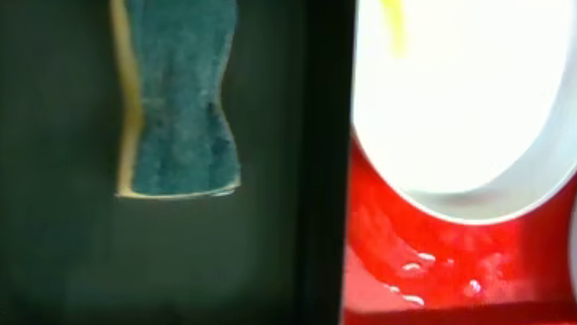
Q: how much further back is the point at 539,214 compared to the yellow-and-green sponge seen at 174,94
Answer in metres. Number only.
A: 0.135
Q: Estimate depth: the point at 353,324. Answer in metres. Number only.
A: 0.297
Q: how far is it the point at 228,67 to the yellow-and-green sponge seen at 174,94
Answer in metres. Number only.
A: 0.047
Q: Estimate how far from the lens the point at 228,67 is. Answer in metres. Number only.
A: 0.262
Q: Estimate the distance between the camera and the point at 544,246. Answer in metres. Number only.
A: 0.363
Q: What's the distance from my viewpoint to the point at 78,62? Answer in metres. Number only.
A: 0.231
Q: I'm wondering how far the point at 353,324 is from the point at 539,214. Answer in metres. Number only.
A: 0.150
